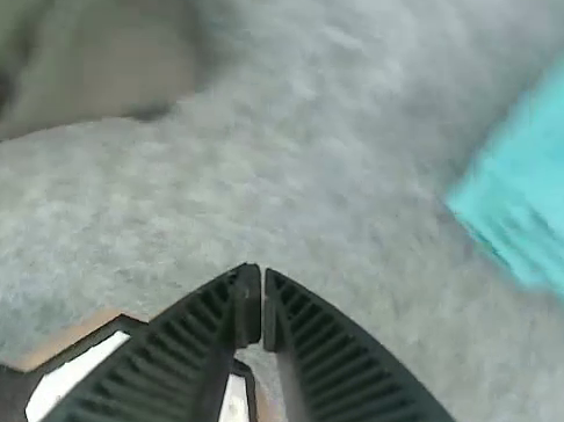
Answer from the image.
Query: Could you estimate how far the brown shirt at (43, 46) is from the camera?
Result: Roughly 20.1 cm.
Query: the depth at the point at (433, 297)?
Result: Roughly 24.4 cm.
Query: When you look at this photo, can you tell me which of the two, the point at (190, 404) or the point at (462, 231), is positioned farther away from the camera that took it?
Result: The point at (462, 231).
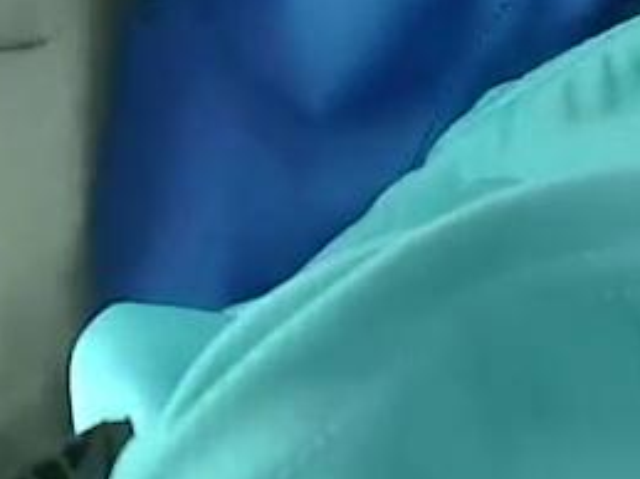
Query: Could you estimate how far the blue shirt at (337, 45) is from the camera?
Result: Roughly 20.6 cm.
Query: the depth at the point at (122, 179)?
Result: Roughly 18.2 cm.
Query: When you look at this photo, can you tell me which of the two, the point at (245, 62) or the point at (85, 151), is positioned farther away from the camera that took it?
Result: The point at (245, 62).
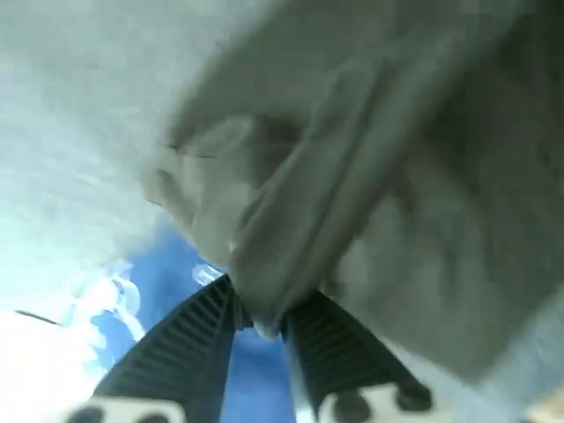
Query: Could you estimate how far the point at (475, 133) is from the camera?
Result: Roughly 20.5 cm.
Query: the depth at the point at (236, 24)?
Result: Roughly 22.4 cm.
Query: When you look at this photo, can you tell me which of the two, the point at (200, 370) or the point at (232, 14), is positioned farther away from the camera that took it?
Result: The point at (232, 14).
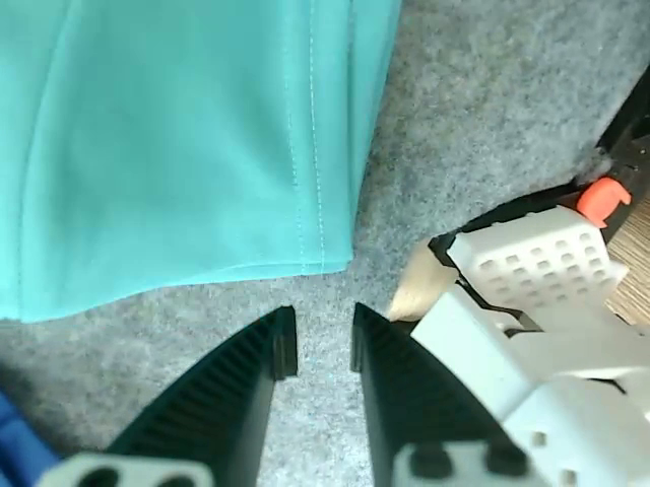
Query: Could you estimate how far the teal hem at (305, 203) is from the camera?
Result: Roughly 15.3 cm.
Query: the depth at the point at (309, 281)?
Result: Roughly 17.4 cm.
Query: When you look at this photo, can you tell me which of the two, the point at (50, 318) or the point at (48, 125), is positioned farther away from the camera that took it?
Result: The point at (50, 318).
